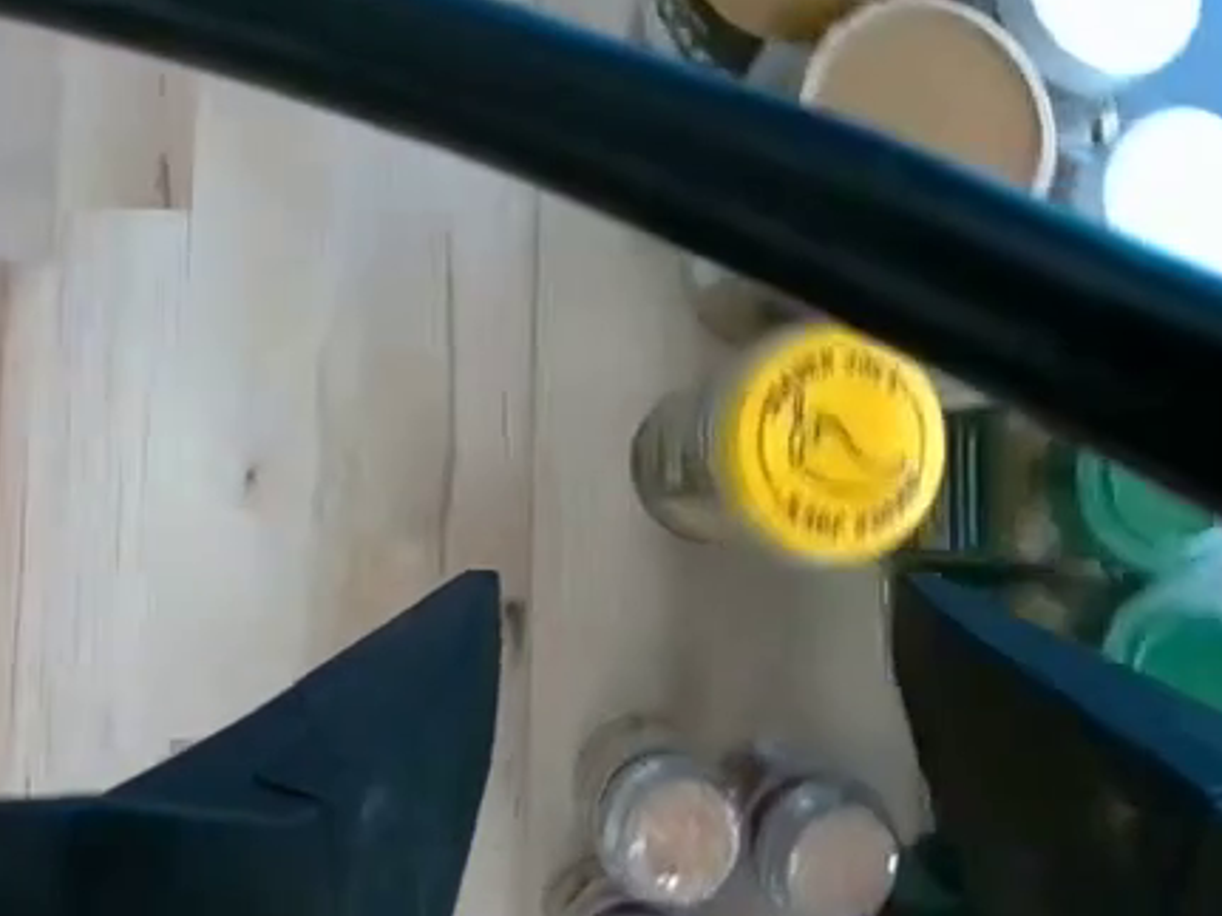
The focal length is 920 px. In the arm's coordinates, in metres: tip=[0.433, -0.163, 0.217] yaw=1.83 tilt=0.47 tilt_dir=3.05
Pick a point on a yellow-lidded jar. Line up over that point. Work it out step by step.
Yellow-lidded jar: pixel (829, 449)
Spot straight below the gripper: (556, 561)
Error right in the picture ~ 0.045 m
Error up in the picture ~ 0.026 m
Picture right, in the arm's axes = (cos(yaw), sin(yaw)) = (cos(1.83), sin(1.83)) = (-0.256, 0.967)
Picture up, in the arm's axes = (-sin(yaw), cos(yaw)) = (-0.967, -0.256)
Move = error right * picture right + error up * picture up = 0.045 * (-0.256, 0.967) + 0.026 * (-0.967, -0.256) = (-0.037, 0.037) m
New position = tip + move = (0.433, -0.163) + (-0.037, 0.037) = (0.396, -0.126) m
Distance to move = sqrt((-0.037)**2 + 0.037**2) = 0.052 m
Lined up already (within 0.02 m)? 0.052 >= 0.02, so no
